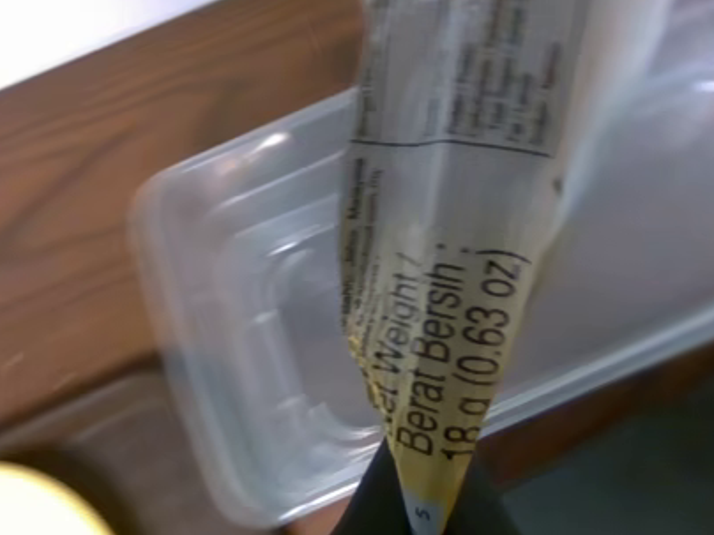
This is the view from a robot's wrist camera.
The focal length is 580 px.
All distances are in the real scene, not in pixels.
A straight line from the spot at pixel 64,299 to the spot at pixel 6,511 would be 4.2 inches long.
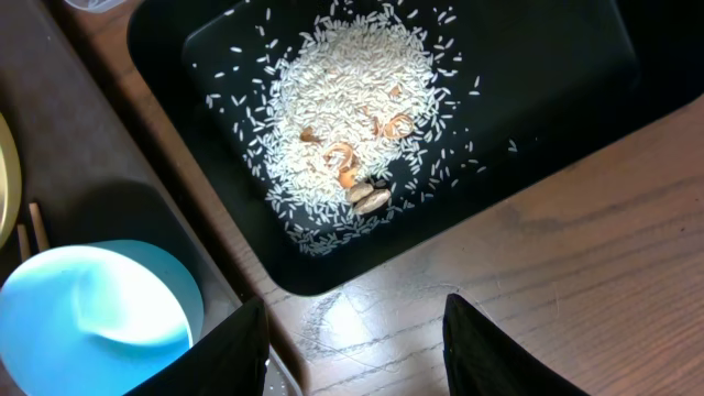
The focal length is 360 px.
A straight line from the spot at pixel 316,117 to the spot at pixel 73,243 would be 7.7 inches long.
